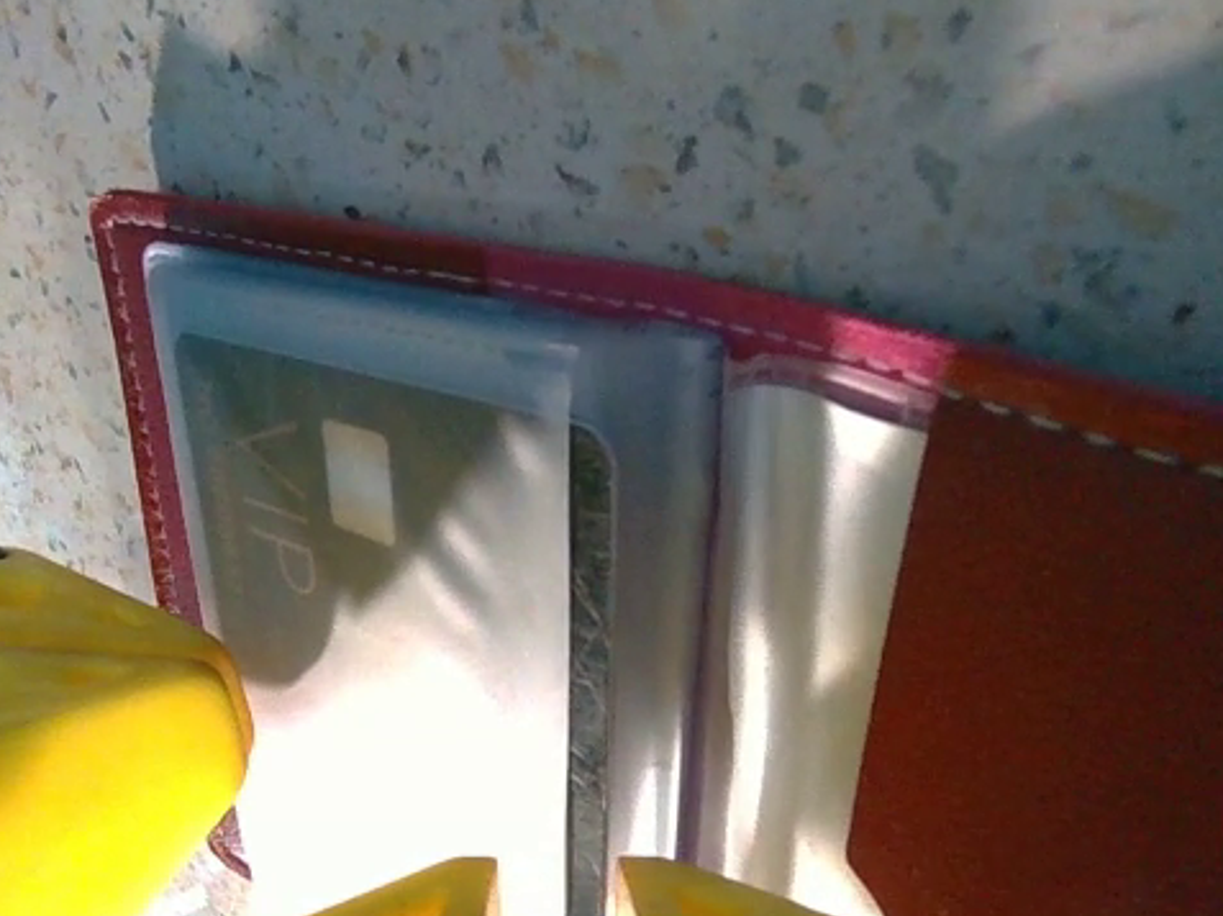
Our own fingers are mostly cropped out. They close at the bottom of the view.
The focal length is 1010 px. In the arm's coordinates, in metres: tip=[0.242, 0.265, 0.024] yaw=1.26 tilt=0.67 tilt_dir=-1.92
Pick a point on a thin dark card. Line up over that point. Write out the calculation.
Thin dark card: at (590, 653)
Going straight down, the gripper lands at: (578, 886)
Error right in the picture ≈ 0.001 m
Error up in the picture ≈ 0.026 m
Picture right, in the arm's axes = (cos(yaw), sin(yaw)) = (cos(1.26), sin(1.26)) = (0.306, 0.952)
Picture up, in the arm's axes = (-sin(yaw), cos(yaw)) = (-0.952, 0.306)
Move = error right × picture right + error up × picture up = 0.001 × (0.306, 0.952) + 0.026 × (-0.952, 0.306) = (-0.024, 0.009) m
Goal = tip + move = (0.242, 0.265) + (-0.024, 0.009) = (0.218, 0.274) m
Distance to move = √((-0.024)² + 0.009²) = 0.026 m
Lined up to begin with (within 0.02 m)? 0.026 ≥ 0.02, so no
